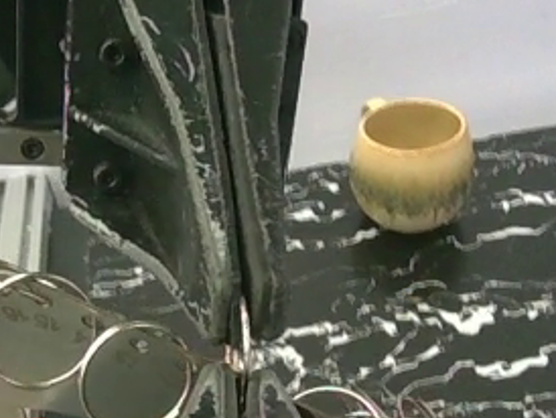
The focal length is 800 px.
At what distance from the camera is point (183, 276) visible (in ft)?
0.514

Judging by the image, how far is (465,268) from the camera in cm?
64.3

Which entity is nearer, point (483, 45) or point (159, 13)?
point (159, 13)

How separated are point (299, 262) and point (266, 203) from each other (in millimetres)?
519

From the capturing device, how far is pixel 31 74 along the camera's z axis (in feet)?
0.650

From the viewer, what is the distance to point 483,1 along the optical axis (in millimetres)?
782

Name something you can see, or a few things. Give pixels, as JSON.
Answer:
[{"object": "keyring", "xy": [240, 358]}, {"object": "keys", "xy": [126, 384]}]

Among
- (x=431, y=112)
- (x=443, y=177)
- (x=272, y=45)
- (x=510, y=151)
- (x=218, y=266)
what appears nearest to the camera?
(x=218, y=266)

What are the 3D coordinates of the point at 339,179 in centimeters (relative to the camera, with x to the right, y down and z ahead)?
(5.8, -2.7, 75.8)

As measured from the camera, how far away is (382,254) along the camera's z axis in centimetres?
66.5

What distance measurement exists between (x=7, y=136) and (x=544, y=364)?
1.492ft

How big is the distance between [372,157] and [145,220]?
477mm

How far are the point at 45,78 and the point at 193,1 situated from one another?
2.11 inches

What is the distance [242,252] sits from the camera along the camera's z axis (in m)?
0.145

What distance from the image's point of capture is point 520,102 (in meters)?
0.855

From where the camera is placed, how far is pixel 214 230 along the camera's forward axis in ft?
0.472

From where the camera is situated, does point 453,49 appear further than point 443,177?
Yes

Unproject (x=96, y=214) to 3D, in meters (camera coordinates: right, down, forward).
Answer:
(-0.043, 0.001, 0.188)
